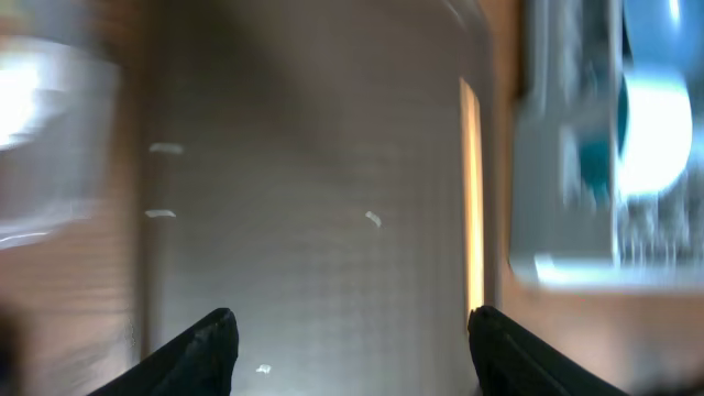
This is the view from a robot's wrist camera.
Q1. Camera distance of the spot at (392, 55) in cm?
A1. Approx. 32.1 centimetres

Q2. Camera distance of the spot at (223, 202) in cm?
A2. Approx. 25.9 centimetres

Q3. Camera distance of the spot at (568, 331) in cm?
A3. Approx. 38.6 centimetres

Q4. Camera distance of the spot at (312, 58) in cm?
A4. Approx. 29.2 centimetres

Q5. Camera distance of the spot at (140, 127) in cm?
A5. Approx. 24.1 centimetres

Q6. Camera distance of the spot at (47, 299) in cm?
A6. Approx. 21.9 centimetres

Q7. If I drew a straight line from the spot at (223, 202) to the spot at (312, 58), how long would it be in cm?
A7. Approx. 13.7 centimetres

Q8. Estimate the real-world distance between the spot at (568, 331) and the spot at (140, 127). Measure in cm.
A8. Approx. 44.9 centimetres

